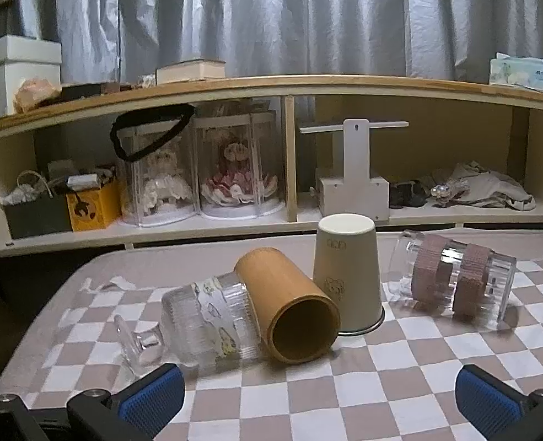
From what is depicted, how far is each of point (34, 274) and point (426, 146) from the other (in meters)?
1.033

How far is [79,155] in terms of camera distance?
102.0 centimetres

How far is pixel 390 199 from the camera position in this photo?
874mm

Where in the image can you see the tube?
(288, 311)

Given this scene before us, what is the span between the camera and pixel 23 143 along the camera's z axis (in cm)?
93.4

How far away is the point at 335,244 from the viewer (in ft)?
1.254

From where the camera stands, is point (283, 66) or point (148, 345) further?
point (283, 66)

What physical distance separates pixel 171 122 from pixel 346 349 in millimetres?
636

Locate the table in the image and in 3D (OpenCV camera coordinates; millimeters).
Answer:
(376, 421), at (79, 153, 282)

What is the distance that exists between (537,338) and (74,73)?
1.151 m

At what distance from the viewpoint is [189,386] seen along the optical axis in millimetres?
337

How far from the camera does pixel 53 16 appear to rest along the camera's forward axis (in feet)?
3.057

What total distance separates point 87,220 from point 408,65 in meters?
0.882

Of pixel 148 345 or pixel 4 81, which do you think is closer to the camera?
pixel 148 345

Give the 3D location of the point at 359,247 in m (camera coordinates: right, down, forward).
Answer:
(0.082, 0.025, 0.381)

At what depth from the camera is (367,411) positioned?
29.4 cm

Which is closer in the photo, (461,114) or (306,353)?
(306,353)

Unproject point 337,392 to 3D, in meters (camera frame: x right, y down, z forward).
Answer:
(0.053, 0.142, 0.318)

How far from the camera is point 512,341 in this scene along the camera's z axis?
350 mm
